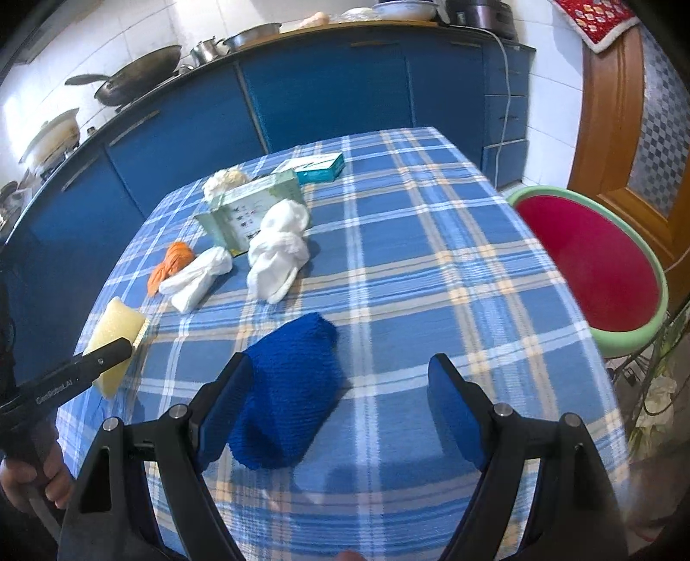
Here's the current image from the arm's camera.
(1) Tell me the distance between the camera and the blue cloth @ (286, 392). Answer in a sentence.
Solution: Measured from the camera, the blue cloth @ (286, 392) is 11.8 cm away.
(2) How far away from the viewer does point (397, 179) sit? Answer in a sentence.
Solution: From the lens, point (397, 179) is about 27.8 cm away.
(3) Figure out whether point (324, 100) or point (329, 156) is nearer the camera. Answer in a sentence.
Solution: Between point (329, 156) and point (324, 100), the one more in the foreground is point (329, 156).
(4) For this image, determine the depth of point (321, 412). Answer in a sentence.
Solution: The estimated depth of point (321, 412) from the camera is 12.9 cm.
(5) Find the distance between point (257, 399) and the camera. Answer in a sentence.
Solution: The distance between the lens and point (257, 399) is 11.5 cm.
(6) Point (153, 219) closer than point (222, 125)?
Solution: Yes
